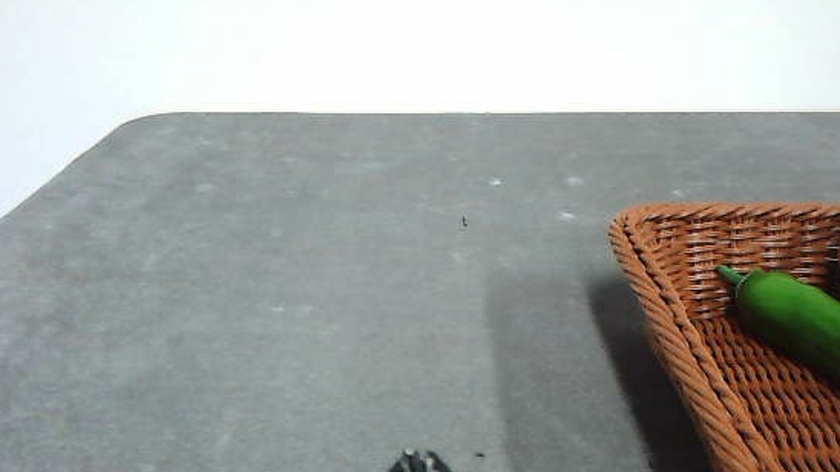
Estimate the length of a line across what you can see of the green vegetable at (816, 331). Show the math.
True size ≈ 3.2 cm
Opposite edges: (798, 360), (837, 301)
Apparent size = sqrt((837 - 798)^2 + (360 - 301)^2) = 71 px
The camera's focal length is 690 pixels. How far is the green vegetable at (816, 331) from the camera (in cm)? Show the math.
Distance = focal length * true size / apparent size = 690 * 3.2 / 71 = 31.1 cm
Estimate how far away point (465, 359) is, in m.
0.36
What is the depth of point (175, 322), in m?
0.39
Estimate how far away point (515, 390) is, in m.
0.34
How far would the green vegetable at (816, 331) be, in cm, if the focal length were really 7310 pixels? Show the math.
Distance = focal length * true size / apparent size = 7310 * 3.2 / 71 = 329.5 cm
